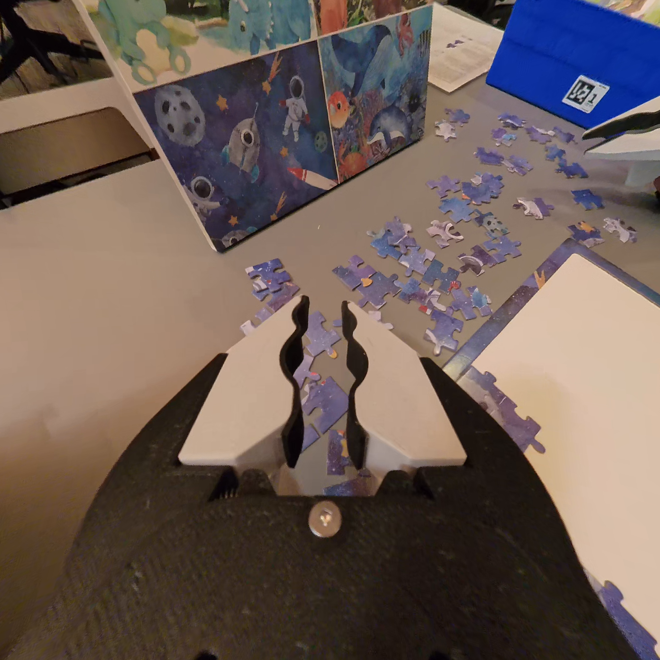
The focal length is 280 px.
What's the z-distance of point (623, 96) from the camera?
I'd say 35.5cm.
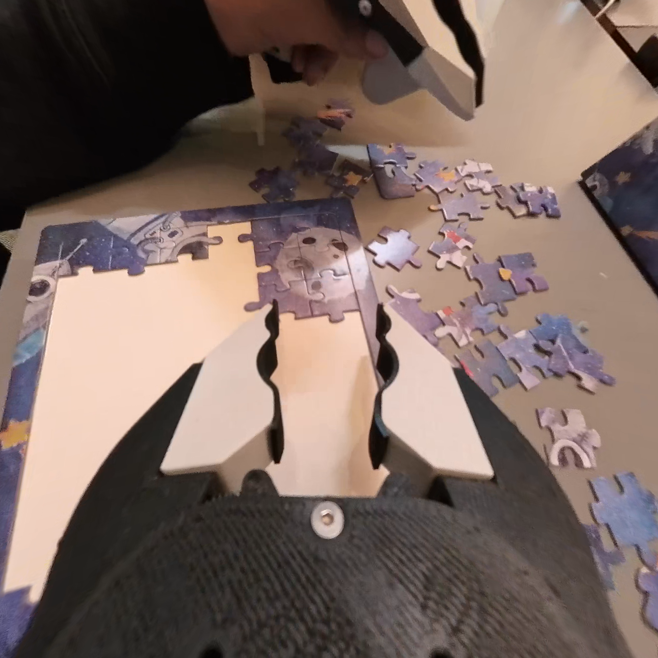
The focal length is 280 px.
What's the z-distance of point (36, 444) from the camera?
I'd say 14.2cm.
